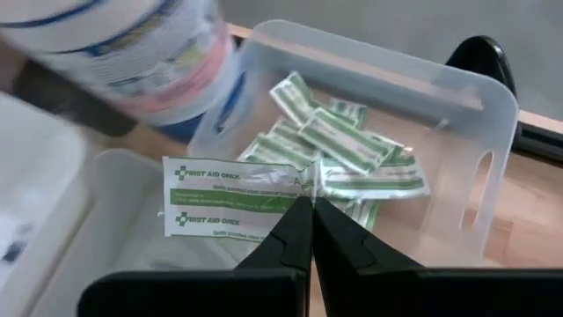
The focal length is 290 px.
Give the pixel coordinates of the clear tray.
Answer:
[457,114]

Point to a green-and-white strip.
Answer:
(230, 207)

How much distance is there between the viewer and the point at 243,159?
259 mm

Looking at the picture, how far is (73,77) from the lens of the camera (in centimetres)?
15.4

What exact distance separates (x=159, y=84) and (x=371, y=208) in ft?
0.590

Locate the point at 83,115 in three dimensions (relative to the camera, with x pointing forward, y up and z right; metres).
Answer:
(0.310, 0.047, -0.224)

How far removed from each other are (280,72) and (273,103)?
0.031 metres

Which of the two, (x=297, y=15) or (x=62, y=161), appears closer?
(x=62, y=161)

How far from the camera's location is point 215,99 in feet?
0.696

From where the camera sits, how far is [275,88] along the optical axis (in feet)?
0.873

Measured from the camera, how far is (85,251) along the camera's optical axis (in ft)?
0.753

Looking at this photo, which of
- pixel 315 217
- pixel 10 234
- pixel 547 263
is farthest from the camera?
pixel 10 234

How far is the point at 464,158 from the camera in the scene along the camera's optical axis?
0.234m

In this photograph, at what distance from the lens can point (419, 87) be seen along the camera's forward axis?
9.16 inches

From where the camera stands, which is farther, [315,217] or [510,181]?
[510,181]

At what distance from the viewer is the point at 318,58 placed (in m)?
0.244

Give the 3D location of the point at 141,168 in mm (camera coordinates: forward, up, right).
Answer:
(223, -8, -115)

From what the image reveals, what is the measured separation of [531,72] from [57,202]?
0.433 meters

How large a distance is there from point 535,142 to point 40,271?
0.403 meters
